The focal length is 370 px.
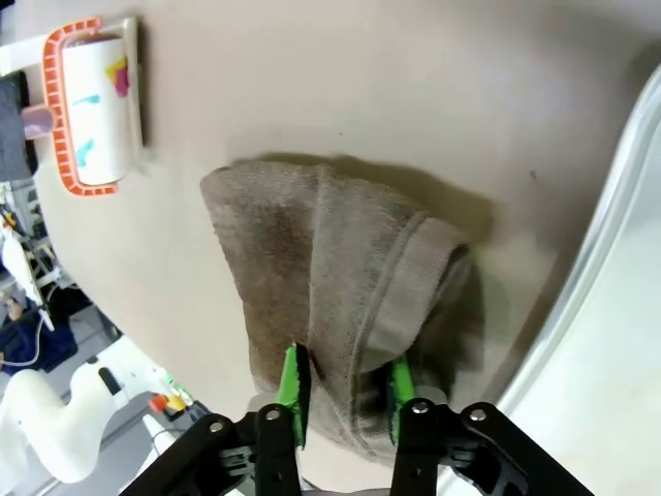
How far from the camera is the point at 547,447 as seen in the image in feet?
0.574

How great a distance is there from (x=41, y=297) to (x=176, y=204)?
6.576 ft

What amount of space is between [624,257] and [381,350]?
0.343 ft

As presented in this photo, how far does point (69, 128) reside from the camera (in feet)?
0.684

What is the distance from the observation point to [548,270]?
14.3 centimetres

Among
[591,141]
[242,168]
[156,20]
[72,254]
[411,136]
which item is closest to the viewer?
[591,141]

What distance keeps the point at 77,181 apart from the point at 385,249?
9.52 inches

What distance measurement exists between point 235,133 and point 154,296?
0.803 feet

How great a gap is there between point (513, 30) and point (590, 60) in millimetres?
31

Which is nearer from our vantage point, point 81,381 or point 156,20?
point 156,20

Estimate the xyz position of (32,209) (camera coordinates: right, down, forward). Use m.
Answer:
(-1.480, -0.236, 1.442)

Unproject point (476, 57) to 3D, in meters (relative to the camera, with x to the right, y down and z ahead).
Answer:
(0.056, -0.076, 0.123)

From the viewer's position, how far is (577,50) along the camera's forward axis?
0.100 metres

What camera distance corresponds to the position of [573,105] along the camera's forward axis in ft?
0.362

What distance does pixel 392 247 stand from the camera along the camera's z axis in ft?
0.394

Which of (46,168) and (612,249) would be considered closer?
(612,249)

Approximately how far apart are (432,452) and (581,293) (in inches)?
3.58

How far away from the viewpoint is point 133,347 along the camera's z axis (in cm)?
65.7

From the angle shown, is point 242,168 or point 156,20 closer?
point 242,168

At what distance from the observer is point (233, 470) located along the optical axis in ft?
0.303

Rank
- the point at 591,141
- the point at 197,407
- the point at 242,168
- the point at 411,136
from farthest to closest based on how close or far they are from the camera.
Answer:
the point at 197,407, the point at 242,168, the point at 411,136, the point at 591,141

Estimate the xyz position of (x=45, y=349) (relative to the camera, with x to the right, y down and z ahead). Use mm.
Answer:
(-1922, 626, 1971)

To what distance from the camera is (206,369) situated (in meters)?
0.381
